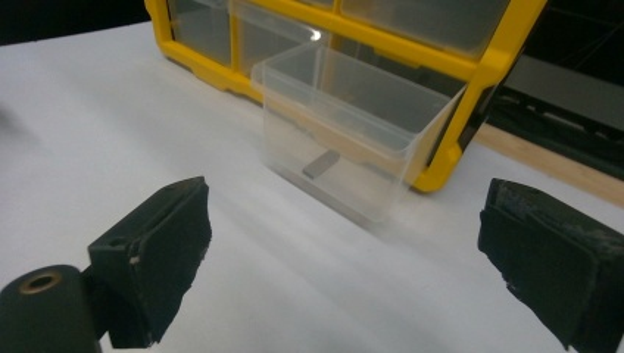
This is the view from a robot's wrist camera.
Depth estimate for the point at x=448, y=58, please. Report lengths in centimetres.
It's about 22.2 cm away.
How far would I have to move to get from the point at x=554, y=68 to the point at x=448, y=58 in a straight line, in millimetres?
My estimate is 1482 mm.
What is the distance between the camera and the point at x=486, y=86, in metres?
The point at x=486, y=86 sits about 0.212 m away.
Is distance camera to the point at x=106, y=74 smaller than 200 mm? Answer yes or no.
no
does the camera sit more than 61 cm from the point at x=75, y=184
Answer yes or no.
no
